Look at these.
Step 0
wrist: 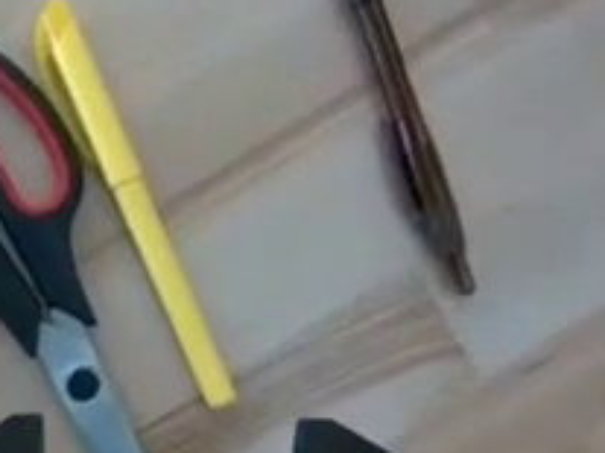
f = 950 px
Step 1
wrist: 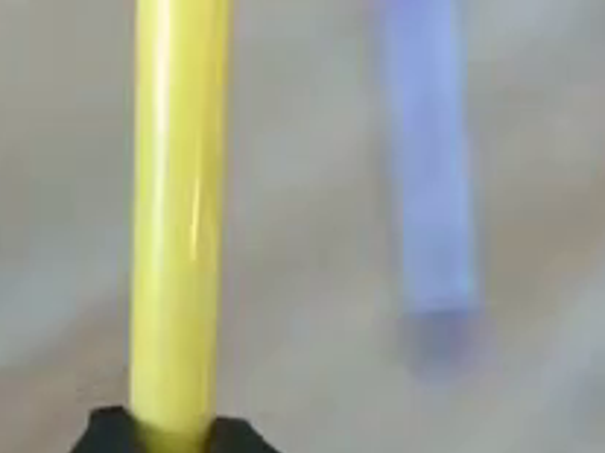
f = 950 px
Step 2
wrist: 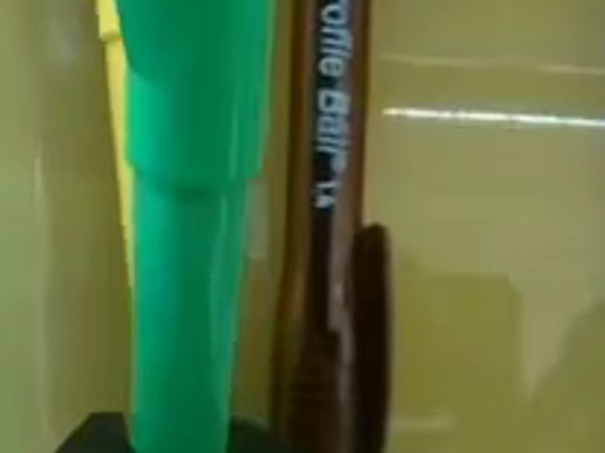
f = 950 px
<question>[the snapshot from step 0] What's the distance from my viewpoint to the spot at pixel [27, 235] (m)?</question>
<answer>0.279 m</answer>
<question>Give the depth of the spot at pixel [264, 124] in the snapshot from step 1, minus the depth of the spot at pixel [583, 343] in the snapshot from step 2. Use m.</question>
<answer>0.127 m</answer>
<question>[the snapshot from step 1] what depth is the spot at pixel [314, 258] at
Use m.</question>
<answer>0.278 m</answer>
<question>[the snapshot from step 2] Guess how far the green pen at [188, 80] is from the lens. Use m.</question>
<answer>0.071 m</answer>
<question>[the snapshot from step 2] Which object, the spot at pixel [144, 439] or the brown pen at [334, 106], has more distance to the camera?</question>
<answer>The brown pen at [334, 106]</answer>
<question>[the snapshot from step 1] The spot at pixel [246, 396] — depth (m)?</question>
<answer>0.261 m</answer>
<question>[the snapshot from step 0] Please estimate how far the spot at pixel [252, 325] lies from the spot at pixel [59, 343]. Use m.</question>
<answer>0.061 m</answer>
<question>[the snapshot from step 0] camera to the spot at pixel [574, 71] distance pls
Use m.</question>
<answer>0.337 m</answer>
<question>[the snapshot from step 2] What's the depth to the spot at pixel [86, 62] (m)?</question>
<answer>0.121 m</answer>
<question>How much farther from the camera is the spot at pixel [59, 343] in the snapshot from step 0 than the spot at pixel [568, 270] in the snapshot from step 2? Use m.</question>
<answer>0.145 m</answer>
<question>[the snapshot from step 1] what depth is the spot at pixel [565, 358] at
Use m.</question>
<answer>0.372 m</answer>
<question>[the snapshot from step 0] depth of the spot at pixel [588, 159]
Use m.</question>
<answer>0.334 m</answer>
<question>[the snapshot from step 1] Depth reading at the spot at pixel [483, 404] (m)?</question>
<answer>0.337 m</answer>
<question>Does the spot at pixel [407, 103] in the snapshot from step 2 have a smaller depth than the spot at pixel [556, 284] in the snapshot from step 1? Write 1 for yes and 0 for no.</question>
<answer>1</answer>
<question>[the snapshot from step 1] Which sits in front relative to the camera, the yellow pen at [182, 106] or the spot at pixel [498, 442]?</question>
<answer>The yellow pen at [182, 106]</answer>
